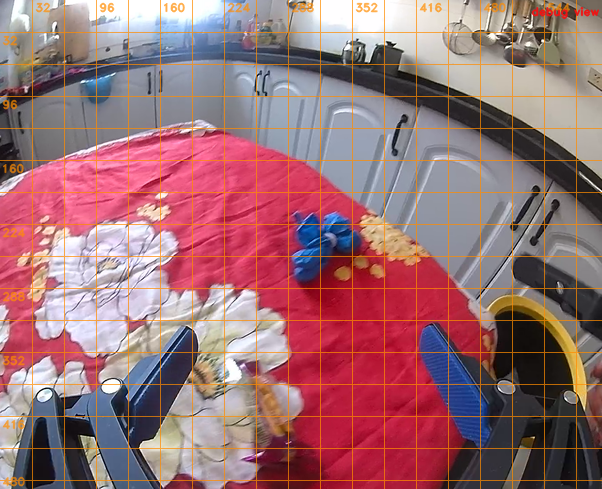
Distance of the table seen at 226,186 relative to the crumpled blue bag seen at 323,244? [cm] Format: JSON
{"answer_cm": 17.1}
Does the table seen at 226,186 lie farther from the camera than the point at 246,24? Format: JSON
{"answer": false}
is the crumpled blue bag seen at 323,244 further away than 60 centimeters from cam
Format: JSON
{"answer": false}
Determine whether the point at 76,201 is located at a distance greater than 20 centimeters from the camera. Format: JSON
{"answer": true}
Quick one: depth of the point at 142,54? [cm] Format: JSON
{"answer_cm": 122.2}
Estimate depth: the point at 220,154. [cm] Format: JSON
{"answer_cm": 42.3}
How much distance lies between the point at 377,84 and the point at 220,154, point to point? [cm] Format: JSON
{"answer_cm": 52.8}
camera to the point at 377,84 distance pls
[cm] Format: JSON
{"answer_cm": 66.6}
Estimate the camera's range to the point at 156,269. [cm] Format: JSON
{"answer_cm": 22.8}
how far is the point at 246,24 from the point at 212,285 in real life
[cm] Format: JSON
{"answer_cm": 195.5}
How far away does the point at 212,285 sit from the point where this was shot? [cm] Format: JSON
{"answer_cm": 22.9}
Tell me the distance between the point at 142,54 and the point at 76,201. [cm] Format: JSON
{"answer_cm": 167.2}
